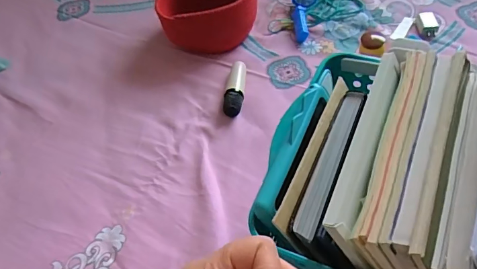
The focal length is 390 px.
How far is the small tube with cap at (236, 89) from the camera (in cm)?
74.7
